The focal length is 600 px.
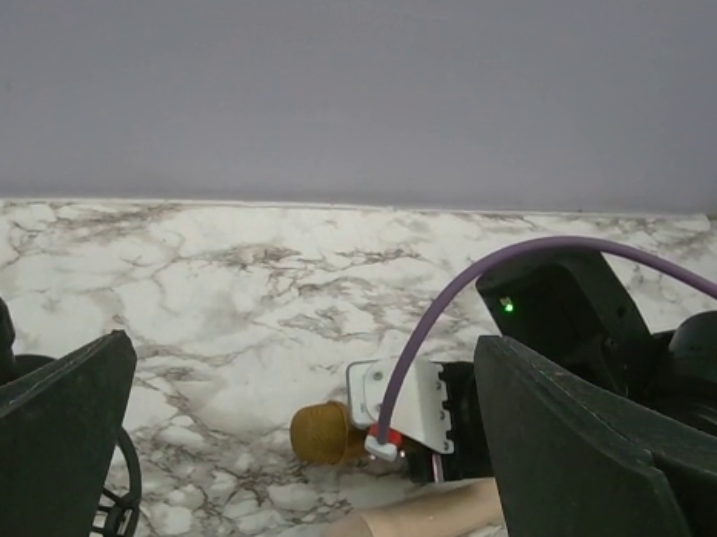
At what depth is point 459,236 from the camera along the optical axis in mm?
749

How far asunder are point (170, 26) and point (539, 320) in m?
0.405

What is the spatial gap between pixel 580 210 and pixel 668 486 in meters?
0.848

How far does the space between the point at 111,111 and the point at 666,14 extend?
58.2 centimetres

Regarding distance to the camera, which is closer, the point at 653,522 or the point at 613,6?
the point at 653,522

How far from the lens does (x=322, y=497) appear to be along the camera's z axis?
1.571 ft

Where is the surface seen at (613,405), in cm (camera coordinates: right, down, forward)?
(4.1, 2.2, 9.8)

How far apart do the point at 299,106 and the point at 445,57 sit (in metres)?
0.158

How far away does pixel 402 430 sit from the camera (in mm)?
364

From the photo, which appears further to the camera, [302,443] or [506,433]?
[302,443]

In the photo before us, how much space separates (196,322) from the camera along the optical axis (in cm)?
56.0

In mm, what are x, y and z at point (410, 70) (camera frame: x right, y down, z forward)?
(52, -204, 623)

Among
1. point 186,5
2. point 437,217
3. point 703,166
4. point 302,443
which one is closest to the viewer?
point 302,443

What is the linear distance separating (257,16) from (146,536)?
44.1cm

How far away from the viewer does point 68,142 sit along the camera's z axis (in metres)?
0.584

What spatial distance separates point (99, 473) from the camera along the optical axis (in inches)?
4.81

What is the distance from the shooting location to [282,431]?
50.9 centimetres

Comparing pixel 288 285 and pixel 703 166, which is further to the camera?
pixel 703 166

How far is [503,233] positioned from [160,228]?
0.421 meters

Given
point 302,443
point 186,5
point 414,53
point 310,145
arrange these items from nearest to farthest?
1. point 302,443
2. point 186,5
3. point 414,53
4. point 310,145

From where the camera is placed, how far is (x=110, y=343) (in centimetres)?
13.2

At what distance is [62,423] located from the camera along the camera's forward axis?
0.104 meters

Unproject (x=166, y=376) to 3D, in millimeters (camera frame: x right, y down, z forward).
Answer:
(-166, 93, 515)
